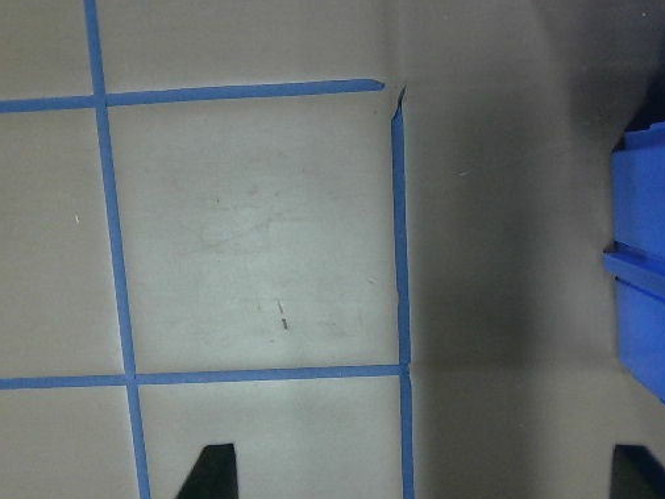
- measured depth of the spot at (x=225, y=152) (m): 0.505
- the spot at (x=610, y=177) distance from viewpoint (m): 0.480
- line length the spot at (x=225, y=152) to the spot at (x=419, y=418) (m): 0.279
- the spot at (x=419, y=418) camera range (m): 0.522
- estimated 3D distance, the spot at (x=610, y=177) to the spot at (x=57, y=431) (m): 0.523
- distance camera to the spot at (x=57, y=431) (m): 0.552
- distance between the spot at (x=231, y=87) and the spot at (x=202, y=42) (m): 0.041
- the spot at (x=429, y=169) distance to camera (m): 0.492
